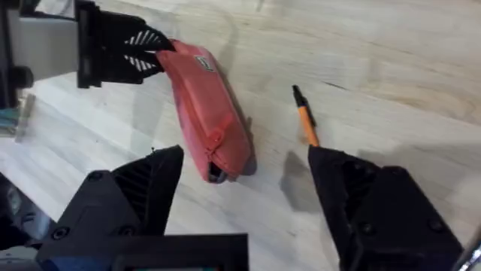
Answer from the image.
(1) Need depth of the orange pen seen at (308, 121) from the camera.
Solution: 37.2 cm
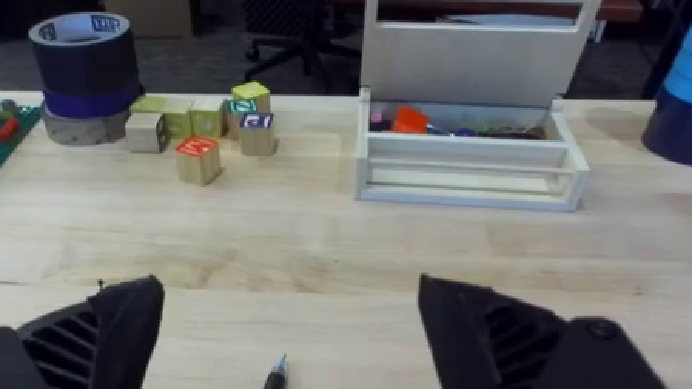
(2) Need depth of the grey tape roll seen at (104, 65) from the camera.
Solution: 52.2 cm
